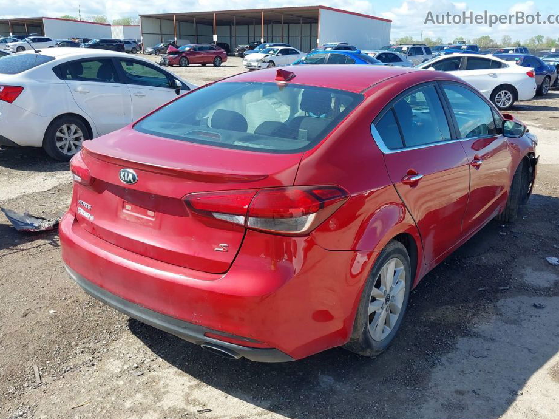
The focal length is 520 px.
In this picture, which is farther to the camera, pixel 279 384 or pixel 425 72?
pixel 425 72

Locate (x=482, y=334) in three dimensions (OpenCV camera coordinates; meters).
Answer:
(1.38, 0.85, 3.48)

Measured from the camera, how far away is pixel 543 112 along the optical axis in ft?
53.3

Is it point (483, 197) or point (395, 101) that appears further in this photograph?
point (483, 197)

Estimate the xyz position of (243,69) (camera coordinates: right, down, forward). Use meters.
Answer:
(-2.45, -9.44, 35.22)

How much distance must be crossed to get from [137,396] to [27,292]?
63.3 inches

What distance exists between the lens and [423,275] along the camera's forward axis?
3.62 meters

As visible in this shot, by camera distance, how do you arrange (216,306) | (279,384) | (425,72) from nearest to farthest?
(216,306) → (279,384) → (425,72)

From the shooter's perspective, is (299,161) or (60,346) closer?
(299,161)

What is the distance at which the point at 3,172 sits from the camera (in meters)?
7.19

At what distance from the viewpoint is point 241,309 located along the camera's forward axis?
244cm

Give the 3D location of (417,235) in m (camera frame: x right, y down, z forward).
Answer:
(0.88, 0.16, 3.28)

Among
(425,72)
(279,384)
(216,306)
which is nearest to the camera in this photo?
(216,306)

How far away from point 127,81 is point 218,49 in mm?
32680

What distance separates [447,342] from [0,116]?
6.38m

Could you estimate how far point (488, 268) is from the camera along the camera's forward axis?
179 inches

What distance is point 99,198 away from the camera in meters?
2.94

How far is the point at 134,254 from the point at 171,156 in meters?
0.56

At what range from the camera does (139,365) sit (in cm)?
311

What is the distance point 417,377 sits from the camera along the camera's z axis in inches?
118

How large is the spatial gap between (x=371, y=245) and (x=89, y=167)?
1.64m

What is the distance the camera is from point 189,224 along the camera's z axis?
2555 mm

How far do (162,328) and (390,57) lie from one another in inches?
896
